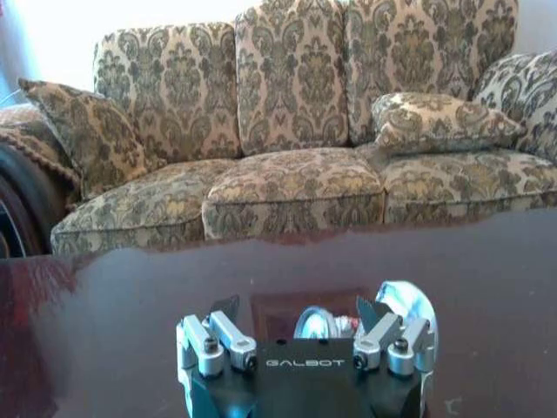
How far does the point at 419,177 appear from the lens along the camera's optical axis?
33.22 inches

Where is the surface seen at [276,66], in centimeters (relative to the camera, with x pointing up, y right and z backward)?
(53.0, -2.2, -135.1)

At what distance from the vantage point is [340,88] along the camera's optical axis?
133.7 cm

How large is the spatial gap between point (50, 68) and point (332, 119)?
177.2 cm

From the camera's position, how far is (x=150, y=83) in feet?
4.609

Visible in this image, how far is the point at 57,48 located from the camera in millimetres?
1723

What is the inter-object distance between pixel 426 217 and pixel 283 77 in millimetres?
842

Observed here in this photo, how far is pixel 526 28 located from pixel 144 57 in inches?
78.89

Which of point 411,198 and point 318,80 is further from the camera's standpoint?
point 318,80

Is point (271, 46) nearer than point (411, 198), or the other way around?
point (411, 198)

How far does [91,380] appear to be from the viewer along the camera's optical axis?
28.6 cm

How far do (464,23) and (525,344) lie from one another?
1.357 metres

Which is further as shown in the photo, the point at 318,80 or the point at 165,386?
the point at 318,80

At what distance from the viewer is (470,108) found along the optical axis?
0.950 meters

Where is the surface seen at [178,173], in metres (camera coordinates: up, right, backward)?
(0.126, -0.421, -1.166)

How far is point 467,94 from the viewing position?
49.74 inches

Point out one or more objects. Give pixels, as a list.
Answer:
- small can (314, 324)
- shiny crumpled wrapper (408, 304)

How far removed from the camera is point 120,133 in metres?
1.187
